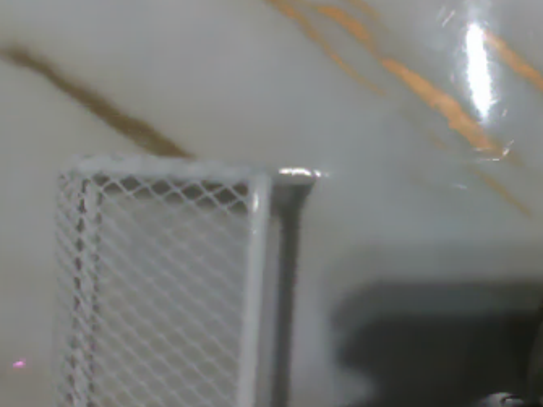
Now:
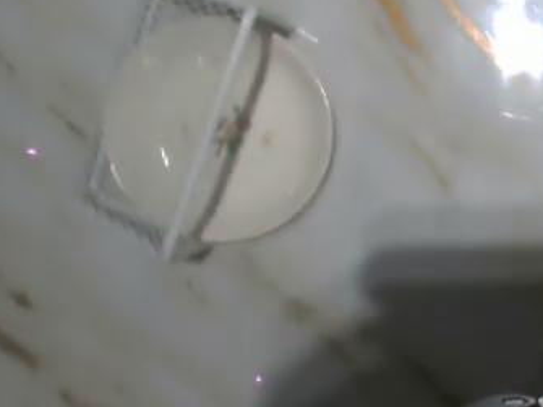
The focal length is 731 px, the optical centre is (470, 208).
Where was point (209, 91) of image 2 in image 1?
[214, 310]
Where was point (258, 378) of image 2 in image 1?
out of view
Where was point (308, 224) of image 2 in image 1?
out of view
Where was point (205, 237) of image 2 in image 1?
out of view
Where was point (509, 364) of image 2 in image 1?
out of view
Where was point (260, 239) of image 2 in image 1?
out of view
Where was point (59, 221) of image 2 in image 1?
out of view
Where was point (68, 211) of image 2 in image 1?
out of view
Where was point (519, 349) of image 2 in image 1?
out of view
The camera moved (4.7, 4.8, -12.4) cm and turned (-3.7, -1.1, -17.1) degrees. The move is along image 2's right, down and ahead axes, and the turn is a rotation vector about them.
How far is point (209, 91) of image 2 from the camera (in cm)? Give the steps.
In image 1: (214, 310)
Lens distortion: small
With the camera's turn undone = (214, 310) rotated by (3.7, 1.1, 17.1) degrees = (219, 186)
Parallax in y = 186 - 91 = 95 px
Pixels from centre = 186 - 208 = -22 px
Depth = (focal length * move down - pixels from centre * move ahead) / parallax = (731 * 4.8 - (-22) * (-12.4)) / 95 = (3508.8 - 272.8) / 95 = 3236 / 95 = 34.1 cm
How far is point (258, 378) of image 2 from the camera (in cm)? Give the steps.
In image 1: out of view, so can't triangulate
Depth by eye: about 36.6 cm
